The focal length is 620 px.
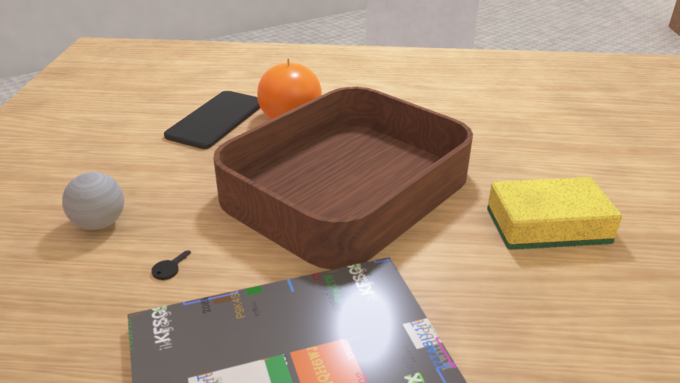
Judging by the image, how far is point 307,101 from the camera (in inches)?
29.77

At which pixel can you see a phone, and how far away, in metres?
[213, 120], 0.788 metres

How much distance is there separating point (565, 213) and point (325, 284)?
0.789 feet

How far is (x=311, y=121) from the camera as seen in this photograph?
740 mm

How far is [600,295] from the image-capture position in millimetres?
541

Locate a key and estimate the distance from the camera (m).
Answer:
(168, 267), 0.563 m

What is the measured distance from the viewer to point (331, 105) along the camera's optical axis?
29.82 inches

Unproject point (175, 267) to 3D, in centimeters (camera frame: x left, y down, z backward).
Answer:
(15.0, 7.0, -56.2)

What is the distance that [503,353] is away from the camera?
0.487 meters

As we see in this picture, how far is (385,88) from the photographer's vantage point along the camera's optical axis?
0.891 metres

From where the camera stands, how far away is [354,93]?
76.4 centimetres

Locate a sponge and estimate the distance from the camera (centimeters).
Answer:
(552, 213), 58.4 centimeters

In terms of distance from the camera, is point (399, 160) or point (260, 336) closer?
point (260, 336)

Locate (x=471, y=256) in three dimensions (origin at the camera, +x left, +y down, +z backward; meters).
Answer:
(-0.125, 0.062, -0.584)

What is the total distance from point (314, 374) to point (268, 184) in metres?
0.272

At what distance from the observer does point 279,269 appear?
1.859 ft

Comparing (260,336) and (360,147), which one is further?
(360,147)

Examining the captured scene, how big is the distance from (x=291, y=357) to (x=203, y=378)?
66 mm

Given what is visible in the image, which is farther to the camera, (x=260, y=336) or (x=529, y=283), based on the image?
(x=529, y=283)

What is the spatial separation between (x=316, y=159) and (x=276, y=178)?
0.060 m

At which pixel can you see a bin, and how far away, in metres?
(342, 174), 0.695 metres
